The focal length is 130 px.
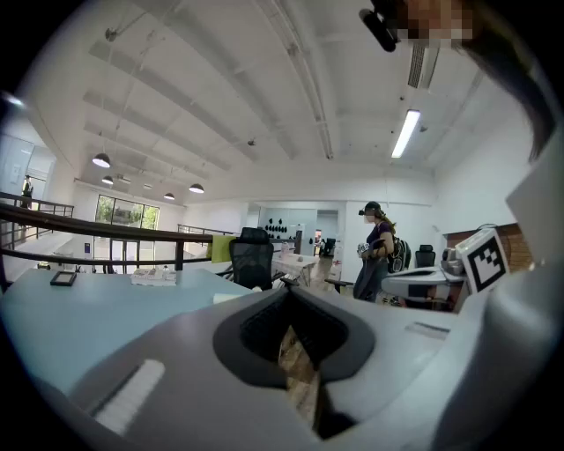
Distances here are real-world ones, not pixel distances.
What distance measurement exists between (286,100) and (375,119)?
181.9 centimetres

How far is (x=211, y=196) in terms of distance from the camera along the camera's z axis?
16.928 feet

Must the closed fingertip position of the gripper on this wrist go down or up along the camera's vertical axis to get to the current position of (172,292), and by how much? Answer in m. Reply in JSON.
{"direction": "down", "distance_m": 0.280}

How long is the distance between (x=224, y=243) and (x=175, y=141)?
424.7 centimetres

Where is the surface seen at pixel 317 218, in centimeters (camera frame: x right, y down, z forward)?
(140.9, -19.8, 555.5)

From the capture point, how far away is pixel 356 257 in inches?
128.25

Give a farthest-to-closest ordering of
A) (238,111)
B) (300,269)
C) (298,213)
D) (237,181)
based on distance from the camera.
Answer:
(298,213), (237,181), (238,111), (300,269)

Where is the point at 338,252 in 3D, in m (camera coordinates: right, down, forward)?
(1.843, 0.982, 4.283)

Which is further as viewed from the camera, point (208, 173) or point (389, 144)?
point (208, 173)

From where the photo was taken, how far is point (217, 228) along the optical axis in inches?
197.43

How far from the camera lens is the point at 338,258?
4.16 meters

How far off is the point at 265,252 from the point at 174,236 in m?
0.95

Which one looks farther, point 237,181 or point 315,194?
point 237,181

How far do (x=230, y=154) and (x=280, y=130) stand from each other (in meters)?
2.22

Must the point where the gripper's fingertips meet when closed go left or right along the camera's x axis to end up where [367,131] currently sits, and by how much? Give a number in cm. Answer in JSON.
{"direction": "right", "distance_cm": 182.8}

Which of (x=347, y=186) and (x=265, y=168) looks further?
(x=265, y=168)

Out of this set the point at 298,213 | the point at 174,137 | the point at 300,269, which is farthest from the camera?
the point at 298,213

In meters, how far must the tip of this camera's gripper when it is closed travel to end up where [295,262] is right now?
1.82

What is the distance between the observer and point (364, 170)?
125.52 inches

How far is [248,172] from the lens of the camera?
4.65 m

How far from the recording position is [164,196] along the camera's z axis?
14.741 feet

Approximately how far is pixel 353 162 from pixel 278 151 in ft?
7.55

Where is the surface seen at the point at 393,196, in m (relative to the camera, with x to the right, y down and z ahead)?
(2.775, -0.682, 2.807)

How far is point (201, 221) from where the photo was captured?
5238 millimetres

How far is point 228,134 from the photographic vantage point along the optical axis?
3.21 metres

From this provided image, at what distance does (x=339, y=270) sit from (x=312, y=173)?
2.95 meters

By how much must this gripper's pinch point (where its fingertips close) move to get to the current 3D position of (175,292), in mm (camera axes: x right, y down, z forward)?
(-538, 281, 389)
